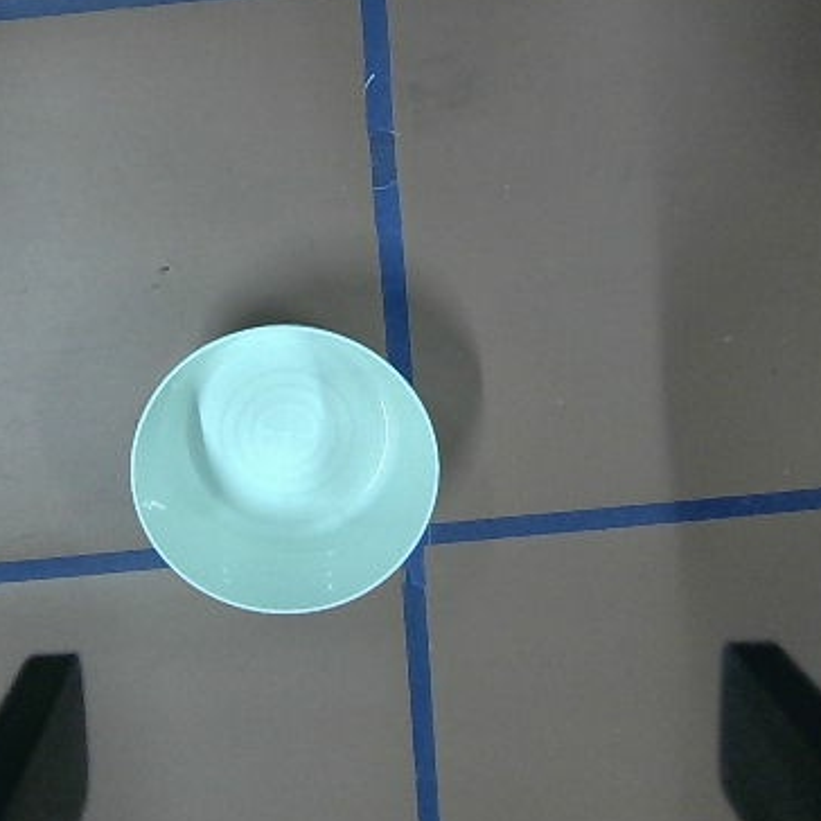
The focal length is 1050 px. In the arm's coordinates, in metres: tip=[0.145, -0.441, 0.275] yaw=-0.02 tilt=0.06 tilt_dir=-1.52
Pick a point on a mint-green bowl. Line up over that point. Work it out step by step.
Mint-green bowl: pixel (283, 465)
Where the gripper would land: (347, 334)
Error right in the picture ≈ -0.028 m
Error up in the picture ≈ -0.066 m
Picture right, in the arm's axes = (cos(yaw), sin(yaw)) = (cos(-0.02), sin(-0.02)) = (1.000, -0.020)
Picture up, in the arm's axes = (-sin(yaw), cos(yaw)) = (0.020, 1.000)
Move = error right * picture right + error up * picture up = -0.028 * (1.000, -0.020) + (-0.066) * (0.020, 1.000) = (-0.029, -0.065) m
Goal = tip + move = (0.145, -0.441) + (-0.029, -0.065) = (0.116, -0.506) m
Distance to move = sqrt((-0.029)^2 + (-0.065)^2) = 0.071 m
Already lined up (within 0.02 m)? 0.071 >= 0.02, so no
